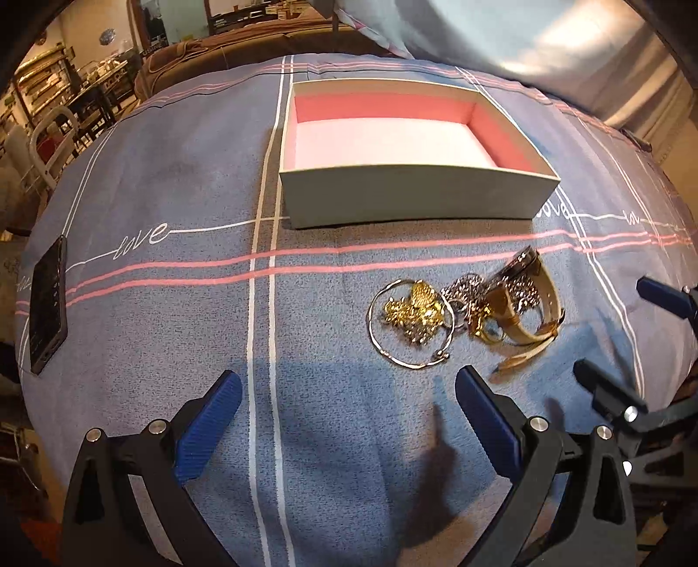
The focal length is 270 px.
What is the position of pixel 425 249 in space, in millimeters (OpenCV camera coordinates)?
(50, -29, 170)

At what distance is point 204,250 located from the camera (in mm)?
166

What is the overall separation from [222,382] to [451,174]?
16.2cm

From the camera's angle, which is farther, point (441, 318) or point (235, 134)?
point (235, 134)

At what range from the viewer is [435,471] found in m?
0.11

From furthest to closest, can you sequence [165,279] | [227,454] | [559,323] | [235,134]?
1. [235,134]
2. [165,279]
3. [559,323]
4. [227,454]

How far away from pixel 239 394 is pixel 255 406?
0.02 meters

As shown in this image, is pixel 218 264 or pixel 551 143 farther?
pixel 551 143

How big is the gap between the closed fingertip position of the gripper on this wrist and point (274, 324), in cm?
4.7

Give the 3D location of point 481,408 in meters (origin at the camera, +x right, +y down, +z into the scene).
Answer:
(0.049, 0.042, 0.083)

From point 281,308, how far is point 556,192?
309 millimetres

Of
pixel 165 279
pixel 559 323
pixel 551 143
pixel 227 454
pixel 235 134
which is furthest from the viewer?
pixel 551 143

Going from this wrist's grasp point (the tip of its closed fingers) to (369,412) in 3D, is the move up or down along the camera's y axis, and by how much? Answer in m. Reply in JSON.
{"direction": "down", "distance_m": 0.025}

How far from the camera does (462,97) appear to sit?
208 mm

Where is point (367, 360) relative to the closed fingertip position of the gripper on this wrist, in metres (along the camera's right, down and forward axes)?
(0.010, 0.000, 0.008)

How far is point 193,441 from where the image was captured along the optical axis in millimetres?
66

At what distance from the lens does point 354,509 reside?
0.325 feet

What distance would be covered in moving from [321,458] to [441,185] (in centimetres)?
16.7

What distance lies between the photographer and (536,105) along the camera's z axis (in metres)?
0.30

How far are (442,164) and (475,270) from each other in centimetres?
7.4

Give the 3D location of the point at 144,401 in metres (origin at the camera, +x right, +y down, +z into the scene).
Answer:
(-0.123, 0.065, 0.116)

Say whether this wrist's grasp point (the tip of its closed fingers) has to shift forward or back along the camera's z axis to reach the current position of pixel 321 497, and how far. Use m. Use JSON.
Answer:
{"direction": "back", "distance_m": 0.029}

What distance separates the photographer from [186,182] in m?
0.20

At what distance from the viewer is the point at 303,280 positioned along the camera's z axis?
0.16m

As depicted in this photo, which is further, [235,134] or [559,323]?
[235,134]

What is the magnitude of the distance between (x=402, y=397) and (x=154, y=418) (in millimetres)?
143

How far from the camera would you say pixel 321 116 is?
22.8 centimetres
